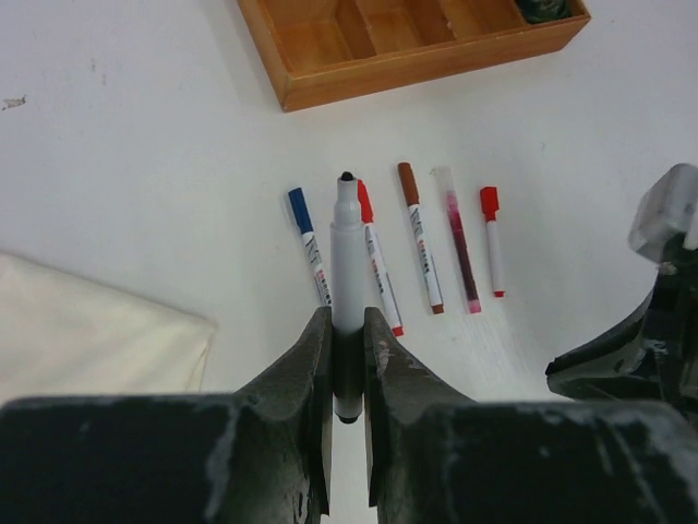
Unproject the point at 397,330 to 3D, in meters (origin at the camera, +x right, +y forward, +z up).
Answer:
(0.034, 0.353, -0.057)

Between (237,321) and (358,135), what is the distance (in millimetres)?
200

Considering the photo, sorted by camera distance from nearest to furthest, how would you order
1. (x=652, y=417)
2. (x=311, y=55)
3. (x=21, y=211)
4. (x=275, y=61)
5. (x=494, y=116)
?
1. (x=652, y=417)
2. (x=21, y=211)
3. (x=275, y=61)
4. (x=311, y=55)
5. (x=494, y=116)

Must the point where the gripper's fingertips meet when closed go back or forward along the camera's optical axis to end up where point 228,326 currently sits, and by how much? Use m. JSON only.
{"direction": "forward", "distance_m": 0.177}

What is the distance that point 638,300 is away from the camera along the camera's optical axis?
429mm

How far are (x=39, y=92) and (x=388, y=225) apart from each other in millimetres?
303

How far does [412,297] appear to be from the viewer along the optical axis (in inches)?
14.54

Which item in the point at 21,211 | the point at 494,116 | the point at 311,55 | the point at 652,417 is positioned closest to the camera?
the point at 652,417

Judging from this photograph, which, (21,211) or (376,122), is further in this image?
(376,122)

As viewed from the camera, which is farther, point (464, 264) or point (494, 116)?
point (494, 116)

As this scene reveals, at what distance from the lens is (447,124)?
0.42 metres

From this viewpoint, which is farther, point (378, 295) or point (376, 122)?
point (376, 122)

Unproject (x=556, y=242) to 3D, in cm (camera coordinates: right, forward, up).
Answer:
(20.0, 42.2, 1.8)

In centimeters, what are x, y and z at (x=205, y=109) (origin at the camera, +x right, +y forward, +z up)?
(-13.0, 36.7, 13.1)

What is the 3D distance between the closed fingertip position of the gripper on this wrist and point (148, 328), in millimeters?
210

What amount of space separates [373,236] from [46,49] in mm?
310

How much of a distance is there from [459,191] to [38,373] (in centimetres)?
36.4

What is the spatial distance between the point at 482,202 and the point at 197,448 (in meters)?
0.41

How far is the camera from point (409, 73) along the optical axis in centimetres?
40.5

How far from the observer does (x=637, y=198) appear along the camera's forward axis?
1.519 feet

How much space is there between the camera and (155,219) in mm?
333

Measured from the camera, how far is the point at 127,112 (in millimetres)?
349

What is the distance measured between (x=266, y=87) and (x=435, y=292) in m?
0.24

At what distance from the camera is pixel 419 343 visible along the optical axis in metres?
0.36

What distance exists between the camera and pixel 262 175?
36.4 centimetres

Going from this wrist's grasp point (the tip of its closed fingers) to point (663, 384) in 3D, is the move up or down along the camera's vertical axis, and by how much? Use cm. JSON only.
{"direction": "down", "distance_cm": 4.0}

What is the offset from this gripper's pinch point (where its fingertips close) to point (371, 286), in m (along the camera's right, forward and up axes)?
(0.016, 0.212, -0.002)
